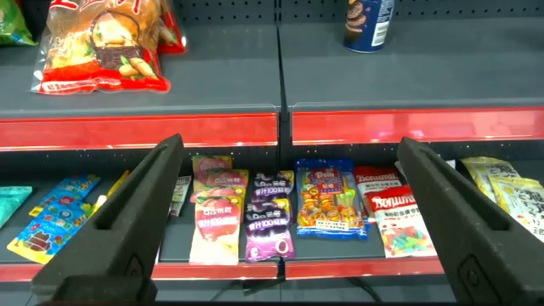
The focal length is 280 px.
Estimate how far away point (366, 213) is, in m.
0.664
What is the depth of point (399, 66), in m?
0.389
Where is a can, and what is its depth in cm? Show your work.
Position in the image: (359, 25)
Edge pixels: (346, 21), (387, 28)
Size in pixels = √((387 − 346)² + (28 − 21)²) = 42 px
True size ≈ 6.0 cm
Depth = focal length × true size / size in pixels = 280 × 6.0 / 42 = 40.0 cm
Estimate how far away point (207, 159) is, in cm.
78.4
